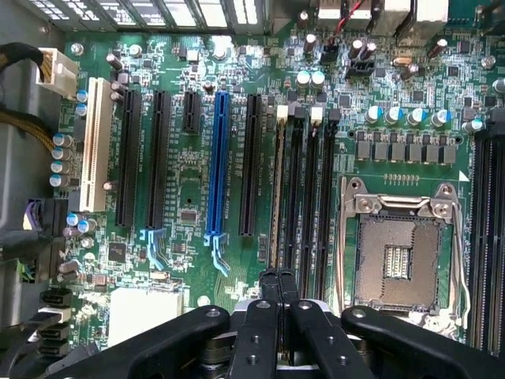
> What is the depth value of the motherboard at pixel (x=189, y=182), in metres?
0.205
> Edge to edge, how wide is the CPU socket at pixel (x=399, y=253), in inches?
1.9
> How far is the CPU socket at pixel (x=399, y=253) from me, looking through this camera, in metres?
0.192
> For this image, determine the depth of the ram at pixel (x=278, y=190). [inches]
7.8
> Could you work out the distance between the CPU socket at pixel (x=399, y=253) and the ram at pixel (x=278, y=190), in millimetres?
85
